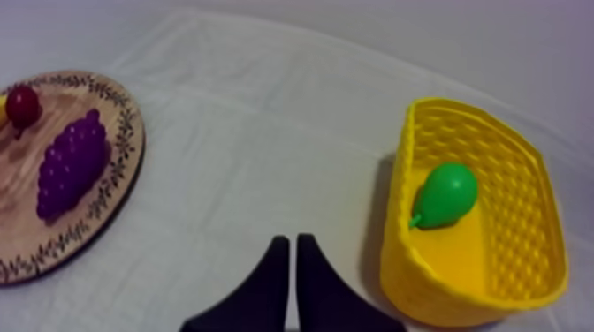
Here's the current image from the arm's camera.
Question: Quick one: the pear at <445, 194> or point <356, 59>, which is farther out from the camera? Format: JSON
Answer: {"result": "point <356, 59>"}

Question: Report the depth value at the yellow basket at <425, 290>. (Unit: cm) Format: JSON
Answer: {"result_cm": 22.4}

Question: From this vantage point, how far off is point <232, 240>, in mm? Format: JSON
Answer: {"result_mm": 295}

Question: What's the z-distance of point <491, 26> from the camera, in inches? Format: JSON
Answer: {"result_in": 19.0}

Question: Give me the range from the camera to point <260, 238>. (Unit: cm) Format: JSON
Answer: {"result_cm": 30.2}

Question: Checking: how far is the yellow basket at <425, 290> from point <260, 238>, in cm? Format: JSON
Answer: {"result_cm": 15.1}

